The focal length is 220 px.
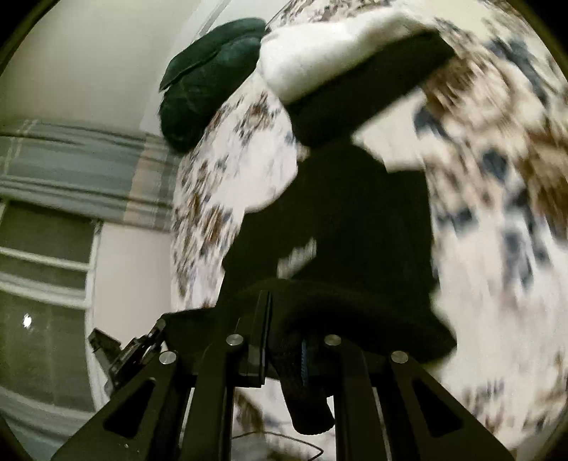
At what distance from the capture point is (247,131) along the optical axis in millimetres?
665

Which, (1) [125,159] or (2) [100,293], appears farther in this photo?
(1) [125,159]

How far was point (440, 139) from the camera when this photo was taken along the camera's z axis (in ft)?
0.698

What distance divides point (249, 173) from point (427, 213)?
19.08 inches

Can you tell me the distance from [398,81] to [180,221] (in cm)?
115.5

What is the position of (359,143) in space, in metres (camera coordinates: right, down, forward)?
(0.126, -0.158, 0.311)

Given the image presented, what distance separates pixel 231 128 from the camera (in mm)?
786

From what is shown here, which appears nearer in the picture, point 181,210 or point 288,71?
point 288,71

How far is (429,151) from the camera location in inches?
8.94

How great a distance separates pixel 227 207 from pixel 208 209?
17.4 centimetres

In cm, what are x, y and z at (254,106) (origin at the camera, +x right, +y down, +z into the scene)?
(-9.5, -47.8, 66.6)

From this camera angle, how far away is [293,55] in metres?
0.233

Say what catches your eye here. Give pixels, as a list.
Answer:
- window [42,255]

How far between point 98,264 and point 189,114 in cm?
116.9

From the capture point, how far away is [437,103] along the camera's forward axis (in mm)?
204

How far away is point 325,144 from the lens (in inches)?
13.54

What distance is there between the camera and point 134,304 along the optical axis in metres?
1.180

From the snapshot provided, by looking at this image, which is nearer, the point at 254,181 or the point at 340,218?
the point at 340,218
